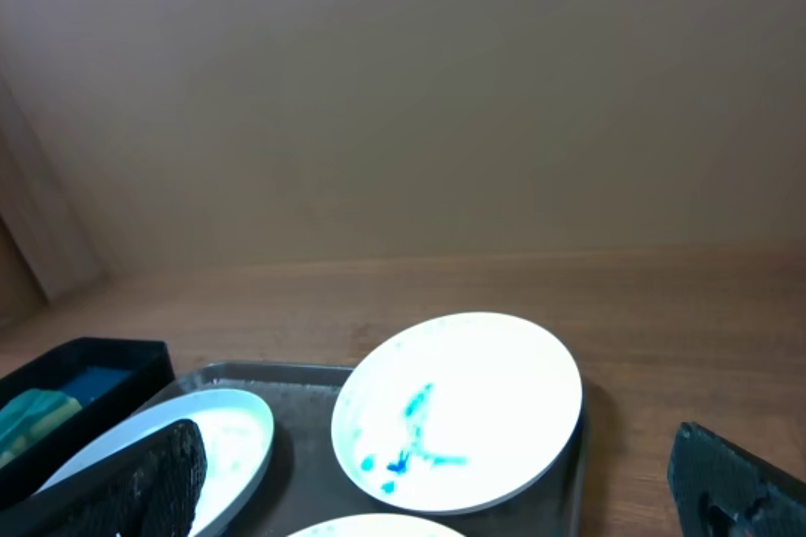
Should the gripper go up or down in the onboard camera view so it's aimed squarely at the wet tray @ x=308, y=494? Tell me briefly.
Down, as the camera sees it.
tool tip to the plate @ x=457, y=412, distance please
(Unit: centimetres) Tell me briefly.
Approximately 28.2 centimeters.
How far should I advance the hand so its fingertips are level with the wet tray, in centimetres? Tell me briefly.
Something like 16.7 centimeters.
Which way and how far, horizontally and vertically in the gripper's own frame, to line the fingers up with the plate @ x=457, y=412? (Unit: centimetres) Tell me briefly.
It's 1.4 centimeters to the right and 18.1 centimeters down.
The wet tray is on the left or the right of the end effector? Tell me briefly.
Left, no doubt.
